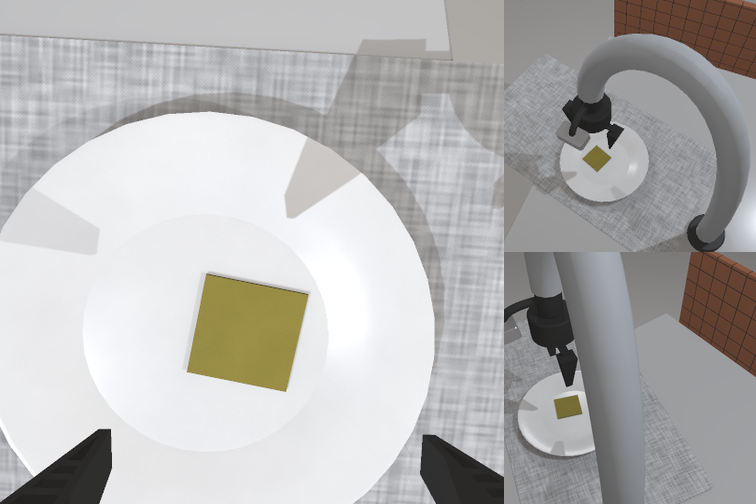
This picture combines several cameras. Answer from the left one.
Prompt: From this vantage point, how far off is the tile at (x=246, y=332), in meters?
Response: About 0.260 m.

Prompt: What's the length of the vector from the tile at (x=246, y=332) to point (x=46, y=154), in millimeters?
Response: About 143 mm.

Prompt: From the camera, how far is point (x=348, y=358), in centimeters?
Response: About 26.3 cm.

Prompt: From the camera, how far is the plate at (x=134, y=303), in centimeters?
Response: About 25.8 cm.

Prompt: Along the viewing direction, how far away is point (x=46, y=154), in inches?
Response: About 9.8 in.

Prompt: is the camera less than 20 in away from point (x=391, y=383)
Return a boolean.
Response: True

